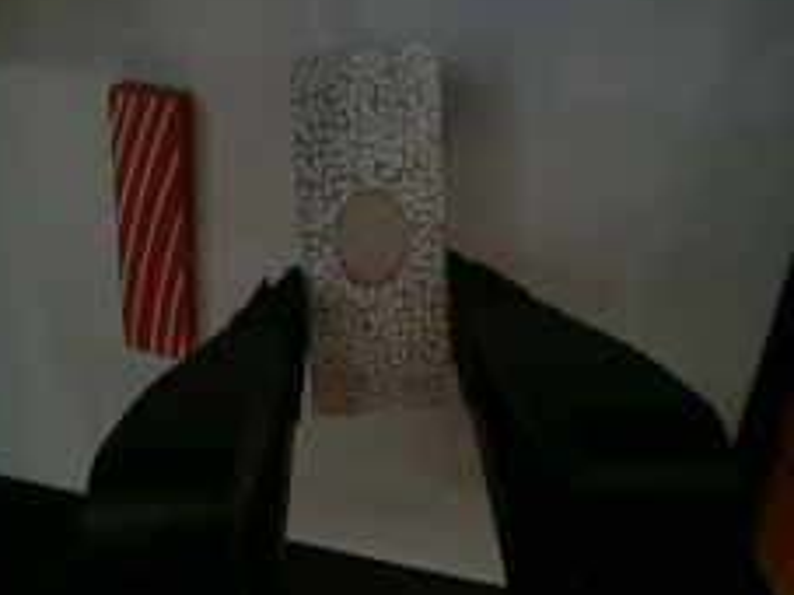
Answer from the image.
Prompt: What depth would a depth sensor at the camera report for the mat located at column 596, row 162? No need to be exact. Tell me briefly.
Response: About 17 centimeters.

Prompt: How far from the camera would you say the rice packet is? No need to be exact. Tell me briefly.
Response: Roughly 13 centimeters.

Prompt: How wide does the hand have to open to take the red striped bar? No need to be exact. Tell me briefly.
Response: Close to 3 centimeters.

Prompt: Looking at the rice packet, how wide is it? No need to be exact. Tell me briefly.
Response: Maybe 3 centimeters.

